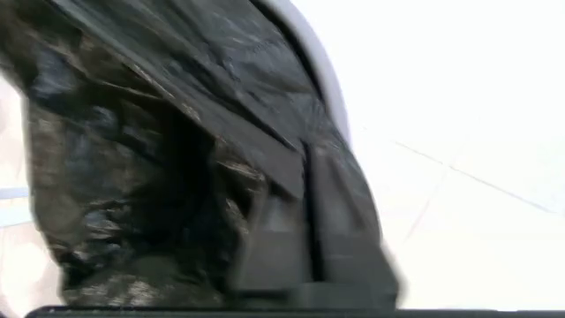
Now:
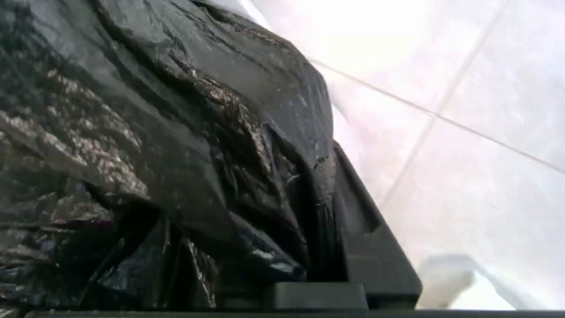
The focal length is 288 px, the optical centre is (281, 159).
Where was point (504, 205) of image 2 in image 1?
[519, 255]
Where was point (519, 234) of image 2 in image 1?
[536, 286]
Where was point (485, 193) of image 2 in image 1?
[499, 242]
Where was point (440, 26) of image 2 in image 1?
[449, 78]
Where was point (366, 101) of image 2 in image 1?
[378, 149]
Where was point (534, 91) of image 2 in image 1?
[546, 143]
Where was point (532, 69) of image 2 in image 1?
[543, 122]
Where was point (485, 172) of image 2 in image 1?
[498, 222]
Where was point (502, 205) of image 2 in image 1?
[517, 255]
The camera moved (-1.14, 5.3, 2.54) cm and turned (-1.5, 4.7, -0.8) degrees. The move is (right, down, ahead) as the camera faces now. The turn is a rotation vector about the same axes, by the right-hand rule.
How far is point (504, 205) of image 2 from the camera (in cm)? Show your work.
Same point in image 1: (519, 255)
Lens distortion: small
With the camera's turn undone = (519, 255) rotated by (1.5, -4.7, 0.8) degrees = (479, 244)
Parallax in y = 244 − 205 = 39 px
Pixels from centre = 244 − 159 = 85 px
Depth = (focal length × move down − pixels from centre × move ahead) / parallax = (288 × 5.3 − 85 × 2.54) / 39 = (1526.4 − 215.9) / 39 = 1310.5 / 39 = 33.6 cm
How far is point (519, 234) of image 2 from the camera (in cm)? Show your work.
Same point in image 1: (536, 286)
Lens distortion: small
With the camera's turn undone = (536, 286) rotated by (1.5, -4.7, 0.8) degrees = (493, 272)
Parallax in y = 272 − 234 = 38 px
Pixels from centre = 272 − 159 = 113 px
Depth = (focal length × move down − pixels from centre × move ahead) / parallax = (288 × 5.3 − 113 × 2.54) / 38 = (1526.4 − 287.02) / 38 = 1239.38 / 38 = 32.6 cm
